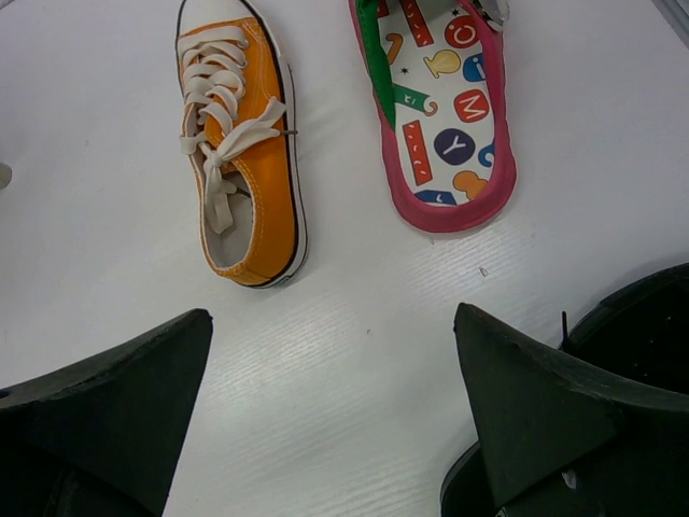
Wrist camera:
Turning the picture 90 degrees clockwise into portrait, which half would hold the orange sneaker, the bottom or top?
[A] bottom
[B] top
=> B
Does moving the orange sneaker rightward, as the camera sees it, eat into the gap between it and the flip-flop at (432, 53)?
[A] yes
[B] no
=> A
